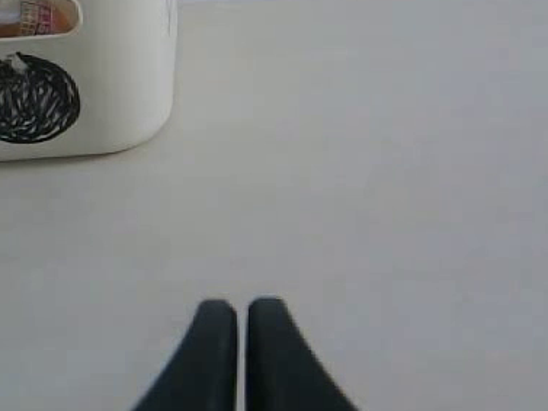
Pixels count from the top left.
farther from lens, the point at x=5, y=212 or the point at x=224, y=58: the point at x=224, y=58
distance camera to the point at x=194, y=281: 37.6 cm
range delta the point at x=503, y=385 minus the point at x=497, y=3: -31.0 cm
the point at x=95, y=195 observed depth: 43.6 cm
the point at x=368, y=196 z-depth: 42.5 cm
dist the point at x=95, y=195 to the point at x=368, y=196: 16.5 cm
